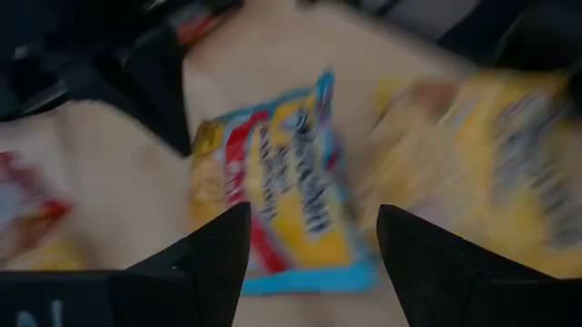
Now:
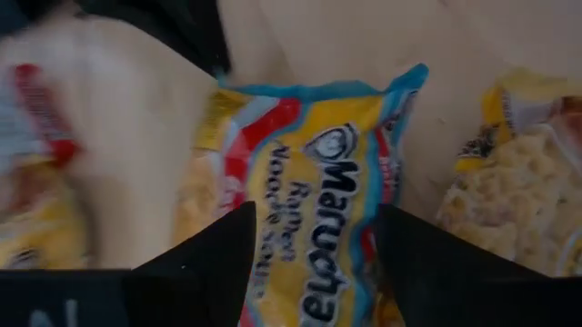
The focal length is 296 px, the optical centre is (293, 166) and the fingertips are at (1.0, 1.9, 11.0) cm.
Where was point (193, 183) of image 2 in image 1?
[204, 177]
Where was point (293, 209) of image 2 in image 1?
[281, 160]
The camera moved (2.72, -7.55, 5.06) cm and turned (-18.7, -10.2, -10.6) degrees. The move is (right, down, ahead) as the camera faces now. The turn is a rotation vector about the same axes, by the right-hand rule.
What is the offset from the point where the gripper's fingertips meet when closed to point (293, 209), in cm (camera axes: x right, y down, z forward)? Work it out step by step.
In image 1: (281, 160)
Lens distortion: small
Corrected for the turn = (281, 160) rotated by (18.7, 10.2, 10.6) degrees = (346, 62)
Shift in y = 62 - 209 = -147 px
Pixels from centre = 62 - 166 = -104 px
Depth = (focal length · move down - pixels from centre · move ahead) / shift = (296 · (-7.55) - (-104) · 5.06) / (-147) = (-2234.8 - (-526.24)) / (-147) = -1708.56 / (-147) = 11.6 cm
Right of the camera = (x - centre x) · depth / focal length = (293 - 293) · 11.6 / 296 = 0.0 cm
Down from the camera = (y - centre y) · depth / focal length = (209 - 166) · 11.6 / 296 = 1.7 cm
From the fingertips = (right, down, depth) - fingertips = (0.0, 1.7, 11.6) - (1.0, 1.9, 11.0) = (-1.0, -0.2, 0.6) cm
Between the fingers? maybe
